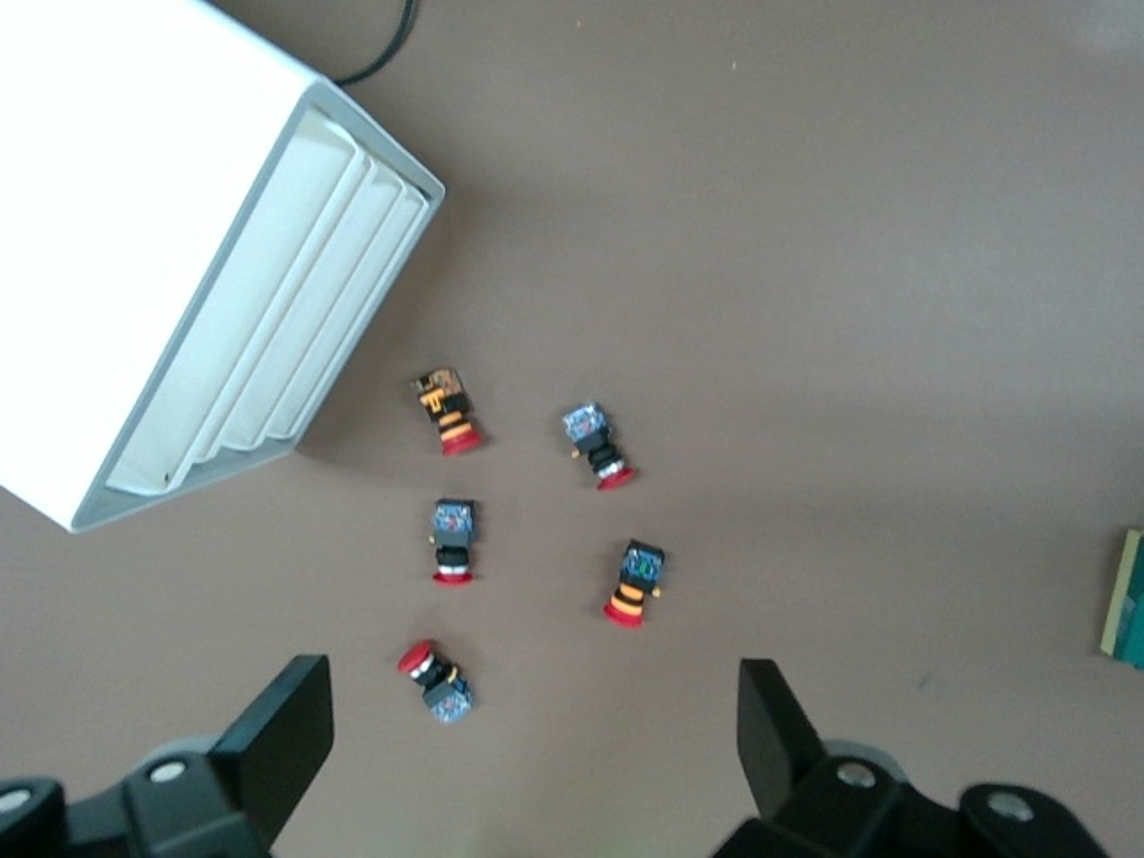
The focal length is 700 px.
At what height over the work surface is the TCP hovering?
The fingertips are 0.490 meters off the work surface.
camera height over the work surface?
The lens's height over the work surface is 0.642 meters.
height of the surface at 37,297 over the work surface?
Relative to the work surface, the height of the surface at 37,297 is 0.286 meters.
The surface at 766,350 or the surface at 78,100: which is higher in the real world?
The one that's higher is the surface at 78,100.
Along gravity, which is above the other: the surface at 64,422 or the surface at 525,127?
Of the surface at 64,422 and the surface at 525,127, the surface at 64,422 is higher.
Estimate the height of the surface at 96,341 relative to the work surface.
Relative to the work surface, the height of the surface at 96,341 is 0.286 meters.
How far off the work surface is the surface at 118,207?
Measured up from the work surface, the surface at 118,207 is at 0.286 meters.
